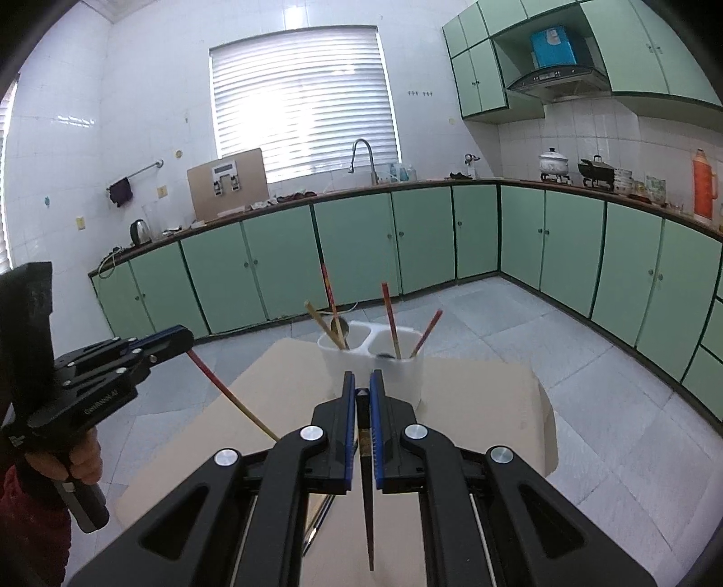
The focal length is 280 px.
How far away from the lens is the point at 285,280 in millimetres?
1695

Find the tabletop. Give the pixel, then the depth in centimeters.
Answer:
[488, 389], 42.1 centimeters

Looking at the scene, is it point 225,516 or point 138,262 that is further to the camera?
point 138,262

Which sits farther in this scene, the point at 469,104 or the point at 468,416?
the point at 469,104

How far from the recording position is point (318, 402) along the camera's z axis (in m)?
0.458

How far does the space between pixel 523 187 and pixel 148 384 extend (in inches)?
110.26

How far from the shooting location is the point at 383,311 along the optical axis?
181.3cm

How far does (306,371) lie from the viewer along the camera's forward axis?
54.0 centimetres

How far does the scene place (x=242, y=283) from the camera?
1.640m

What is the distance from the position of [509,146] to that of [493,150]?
182 mm

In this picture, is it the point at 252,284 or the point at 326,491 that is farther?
the point at 252,284

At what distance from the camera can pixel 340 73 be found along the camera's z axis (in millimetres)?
1646

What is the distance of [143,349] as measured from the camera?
14.6cm

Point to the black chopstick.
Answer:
(368,506)

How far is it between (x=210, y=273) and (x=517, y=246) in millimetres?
2114

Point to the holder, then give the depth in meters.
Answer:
(375, 361), 0.358 meters

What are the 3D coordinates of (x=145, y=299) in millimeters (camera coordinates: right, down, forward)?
(-1492, -57, 1497)

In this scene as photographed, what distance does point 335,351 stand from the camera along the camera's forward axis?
381 millimetres

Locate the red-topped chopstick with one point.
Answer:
(231, 393)

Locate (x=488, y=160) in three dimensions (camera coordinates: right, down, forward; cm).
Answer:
(123.5, -142.9, 221.1)

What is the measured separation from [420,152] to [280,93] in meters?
1.272
